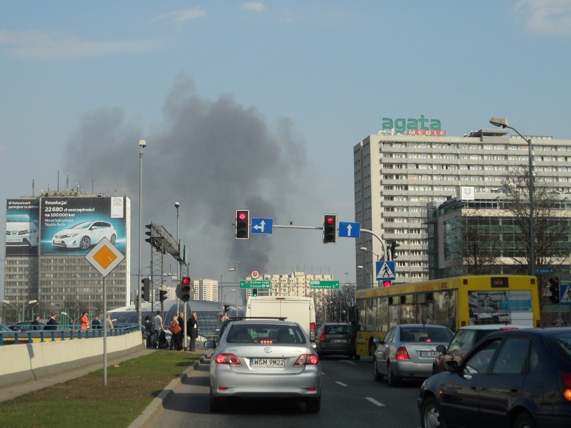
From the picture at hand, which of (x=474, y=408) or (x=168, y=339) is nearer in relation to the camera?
(x=474, y=408)

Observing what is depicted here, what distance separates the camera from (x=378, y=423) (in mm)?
12211

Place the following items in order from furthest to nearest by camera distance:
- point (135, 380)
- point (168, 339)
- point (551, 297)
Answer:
point (168, 339)
point (551, 297)
point (135, 380)

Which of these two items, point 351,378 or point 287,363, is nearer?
point 287,363

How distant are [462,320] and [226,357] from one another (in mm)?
12190

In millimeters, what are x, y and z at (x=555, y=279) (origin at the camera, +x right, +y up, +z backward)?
(10076, -2453, -31469)

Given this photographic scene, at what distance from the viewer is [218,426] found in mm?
11859

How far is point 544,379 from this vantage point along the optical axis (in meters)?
7.48

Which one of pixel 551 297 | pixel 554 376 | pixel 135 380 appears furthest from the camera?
pixel 551 297

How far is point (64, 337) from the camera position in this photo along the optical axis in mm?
26547

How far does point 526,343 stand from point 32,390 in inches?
426

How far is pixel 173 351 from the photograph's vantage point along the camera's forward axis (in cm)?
3703

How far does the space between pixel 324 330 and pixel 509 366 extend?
28.5 metres

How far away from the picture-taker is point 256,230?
37.8m

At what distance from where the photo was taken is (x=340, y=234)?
122 ft

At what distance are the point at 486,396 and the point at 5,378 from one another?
449 inches

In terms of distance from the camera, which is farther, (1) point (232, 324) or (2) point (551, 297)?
(2) point (551, 297)

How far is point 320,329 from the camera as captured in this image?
38531 millimetres

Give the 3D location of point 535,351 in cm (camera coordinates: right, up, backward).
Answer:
(233, -128, -784)

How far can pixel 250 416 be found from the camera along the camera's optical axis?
13.2 metres

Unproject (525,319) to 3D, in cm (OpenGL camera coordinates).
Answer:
(691, -303, -2430)

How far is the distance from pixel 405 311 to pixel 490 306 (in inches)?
197

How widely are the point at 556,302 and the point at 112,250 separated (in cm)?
1984
